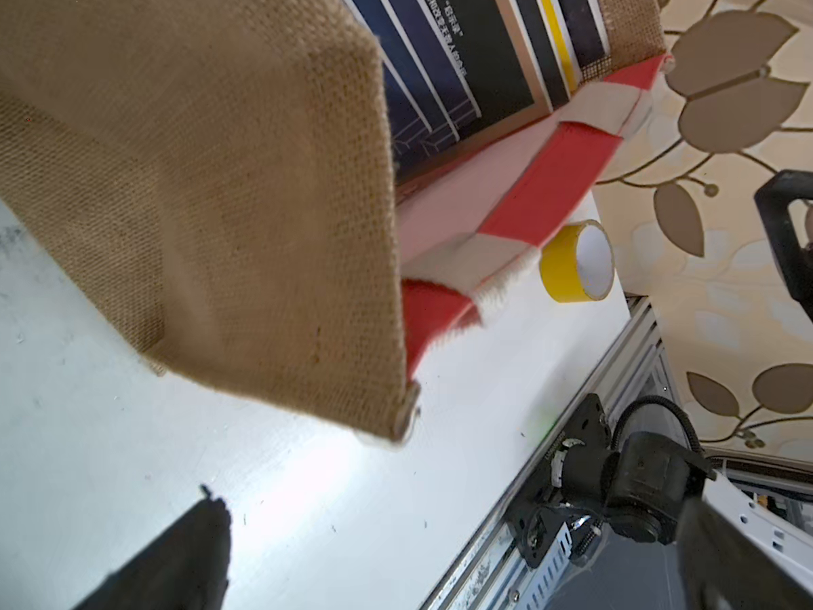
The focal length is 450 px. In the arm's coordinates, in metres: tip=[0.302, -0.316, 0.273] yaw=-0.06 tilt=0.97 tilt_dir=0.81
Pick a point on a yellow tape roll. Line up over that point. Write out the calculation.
Yellow tape roll: at (576, 262)
Going straight down, the gripper lands at: (167, 426)
Offset right in the image ≈ 0.364 m
Offset up in the image ≈ 0.141 m
Image right, in the arm's axes = (cos(yaw), sin(yaw)) = (cos(-0.06), sin(-0.06)) = (0.998, -0.060)
Image up, in the arm's axes = (-sin(yaw), cos(yaw)) = (0.060, 0.998)
Move = offset right × image right + offset up × image up = 0.364 × (0.998, -0.060) + 0.141 × (0.060, 0.998) = (0.372, 0.119) m
Goal = tip + move = (0.302, -0.316) + (0.372, 0.119) = (0.674, -0.197) m
Length of the move = √(0.372² + 0.119²) = 0.391 m
Already lined up (within 0.02 m)? 0.391 ≥ 0.02, so no
